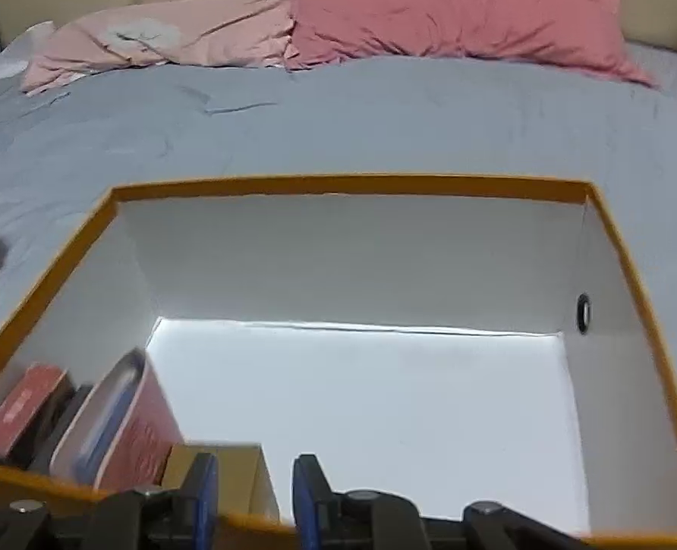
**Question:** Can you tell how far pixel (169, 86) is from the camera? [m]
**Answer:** Around 0.948 m

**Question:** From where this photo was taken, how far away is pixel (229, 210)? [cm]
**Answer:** Around 34.7 cm

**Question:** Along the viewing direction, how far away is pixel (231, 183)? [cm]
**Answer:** Around 33.7 cm

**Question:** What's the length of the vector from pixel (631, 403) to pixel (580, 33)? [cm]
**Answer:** Around 93.4 cm

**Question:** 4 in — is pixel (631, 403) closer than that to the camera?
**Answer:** No

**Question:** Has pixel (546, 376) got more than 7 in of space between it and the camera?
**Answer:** Yes

